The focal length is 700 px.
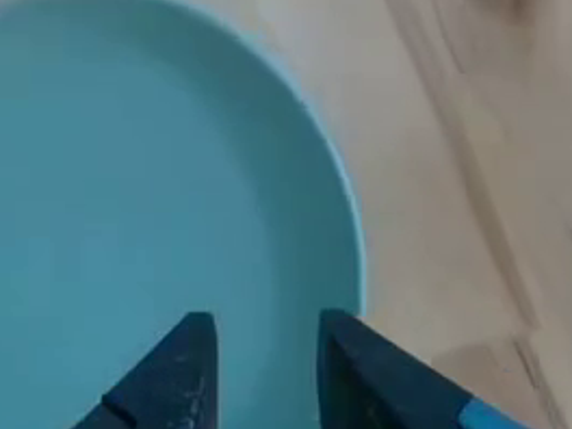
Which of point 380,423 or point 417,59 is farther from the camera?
point 417,59

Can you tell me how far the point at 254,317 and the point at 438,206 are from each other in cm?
6.7

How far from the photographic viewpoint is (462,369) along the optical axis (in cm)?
21.9

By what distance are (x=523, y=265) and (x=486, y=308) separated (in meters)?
0.016

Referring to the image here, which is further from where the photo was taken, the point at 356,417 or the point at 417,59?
the point at 417,59

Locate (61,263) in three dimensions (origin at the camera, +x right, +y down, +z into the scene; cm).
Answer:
(-8.0, 1.7, 24.1)

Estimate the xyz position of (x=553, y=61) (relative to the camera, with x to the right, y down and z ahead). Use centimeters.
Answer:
(7.5, -4.3, 20.8)

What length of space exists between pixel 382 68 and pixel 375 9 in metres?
0.018

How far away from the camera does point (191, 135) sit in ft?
0.750

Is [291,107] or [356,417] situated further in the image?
[291,107]

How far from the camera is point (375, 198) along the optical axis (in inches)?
8.69

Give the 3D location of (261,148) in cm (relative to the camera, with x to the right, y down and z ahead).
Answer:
(-0.8, -2.1, 22.3)

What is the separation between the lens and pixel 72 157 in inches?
9.36

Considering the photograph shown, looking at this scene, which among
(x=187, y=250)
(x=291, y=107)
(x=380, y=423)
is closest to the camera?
(x=380, y=423)

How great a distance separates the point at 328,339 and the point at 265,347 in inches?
5.29

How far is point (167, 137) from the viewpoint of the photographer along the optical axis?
230 mm

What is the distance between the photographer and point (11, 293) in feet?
0.806

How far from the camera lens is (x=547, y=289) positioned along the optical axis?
21.3cm

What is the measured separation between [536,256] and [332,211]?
2.36 inches

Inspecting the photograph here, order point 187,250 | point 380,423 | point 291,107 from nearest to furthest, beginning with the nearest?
point 380,423, point 291,107, point 187,250

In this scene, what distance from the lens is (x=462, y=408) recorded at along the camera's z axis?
0.076 meters

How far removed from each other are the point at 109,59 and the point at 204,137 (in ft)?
0.139

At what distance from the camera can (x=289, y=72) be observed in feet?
0.733
